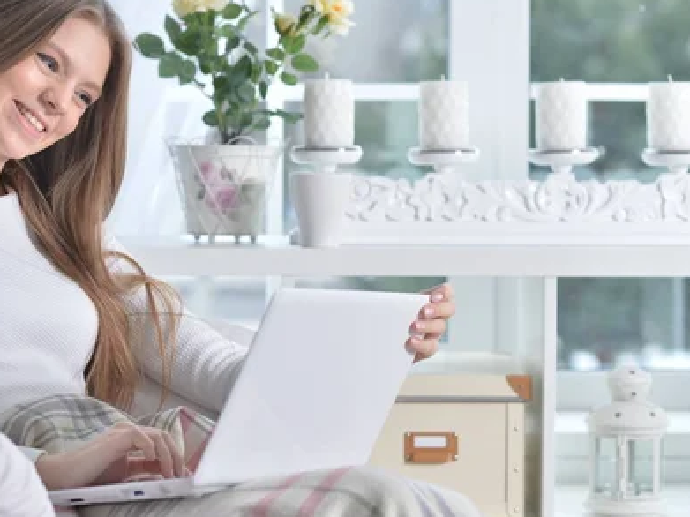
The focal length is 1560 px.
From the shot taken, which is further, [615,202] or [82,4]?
[615,202]

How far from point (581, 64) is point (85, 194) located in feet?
3.95

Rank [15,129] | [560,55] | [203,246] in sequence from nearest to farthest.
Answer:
[15,129] → [203,246] → [560,55]

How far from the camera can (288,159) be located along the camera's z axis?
117 inches

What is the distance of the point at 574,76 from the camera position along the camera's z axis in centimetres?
298

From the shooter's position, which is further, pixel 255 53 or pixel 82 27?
pixel 255 53

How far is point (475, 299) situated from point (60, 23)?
4.04 feet

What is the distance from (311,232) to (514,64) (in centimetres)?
69

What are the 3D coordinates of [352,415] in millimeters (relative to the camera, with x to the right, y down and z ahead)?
(7, 166, 1654)

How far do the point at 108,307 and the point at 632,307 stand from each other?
1.30m

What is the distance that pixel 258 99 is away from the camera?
2587 millimetres

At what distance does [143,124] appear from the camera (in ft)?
8.75

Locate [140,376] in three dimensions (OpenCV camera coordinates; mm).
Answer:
(-278, 160, 2110)

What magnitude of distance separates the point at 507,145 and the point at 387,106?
0.24m

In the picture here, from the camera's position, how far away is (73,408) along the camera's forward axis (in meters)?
1.83

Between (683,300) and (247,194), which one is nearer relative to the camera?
(247,194)

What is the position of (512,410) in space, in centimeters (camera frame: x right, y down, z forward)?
(27, 24, 252)

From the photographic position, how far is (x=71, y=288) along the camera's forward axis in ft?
6.66

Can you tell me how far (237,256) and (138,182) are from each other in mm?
359

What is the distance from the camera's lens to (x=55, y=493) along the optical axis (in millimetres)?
1570

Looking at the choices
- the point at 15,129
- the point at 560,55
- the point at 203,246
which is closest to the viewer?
the point at 15,129

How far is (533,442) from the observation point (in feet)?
8.47

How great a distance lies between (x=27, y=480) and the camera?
4.34 feet
